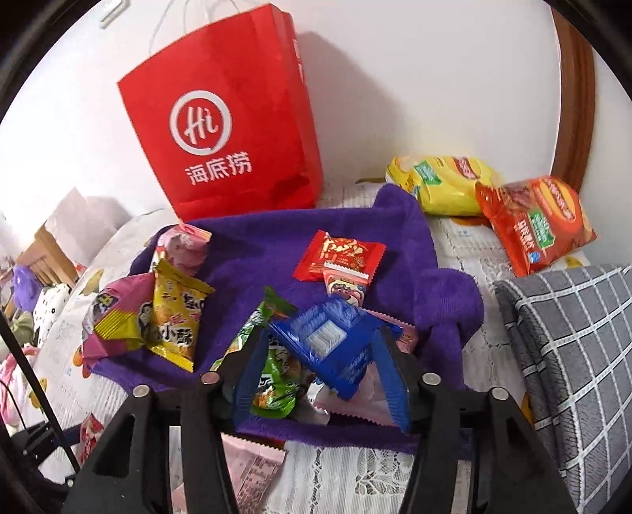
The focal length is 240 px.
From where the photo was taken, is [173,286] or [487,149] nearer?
[173,286]

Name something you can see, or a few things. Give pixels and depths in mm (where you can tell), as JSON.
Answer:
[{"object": "red paper bag", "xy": [224, 118], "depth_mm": 213}, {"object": "blue packet", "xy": [327, 339], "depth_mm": 108}, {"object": "grey checked cushion", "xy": [572, 337]}, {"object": "green packet", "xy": [273, 375], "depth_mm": 127}]

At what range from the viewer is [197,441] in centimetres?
4.5

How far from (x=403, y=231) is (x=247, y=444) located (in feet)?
0.702

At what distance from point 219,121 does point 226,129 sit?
14mm

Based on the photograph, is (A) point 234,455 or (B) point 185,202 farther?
(B) point 185,202

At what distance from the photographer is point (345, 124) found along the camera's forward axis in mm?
320

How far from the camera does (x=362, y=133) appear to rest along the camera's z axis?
327 mm

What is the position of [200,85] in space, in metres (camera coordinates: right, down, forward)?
(-0.128, -0.195, 0.181)

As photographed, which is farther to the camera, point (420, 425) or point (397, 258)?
point (397, 258)

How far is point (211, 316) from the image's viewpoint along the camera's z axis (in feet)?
0.682

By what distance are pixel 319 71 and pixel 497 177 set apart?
29.1 cm

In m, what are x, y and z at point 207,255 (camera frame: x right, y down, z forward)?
(-0.136, -0.016, 0.270)

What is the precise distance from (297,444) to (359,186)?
34.1 cm

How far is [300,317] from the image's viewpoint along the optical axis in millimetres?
116

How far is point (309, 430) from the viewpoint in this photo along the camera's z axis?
4.05 inches

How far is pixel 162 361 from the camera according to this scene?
174 millimetres

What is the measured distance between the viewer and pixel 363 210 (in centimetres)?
23.9
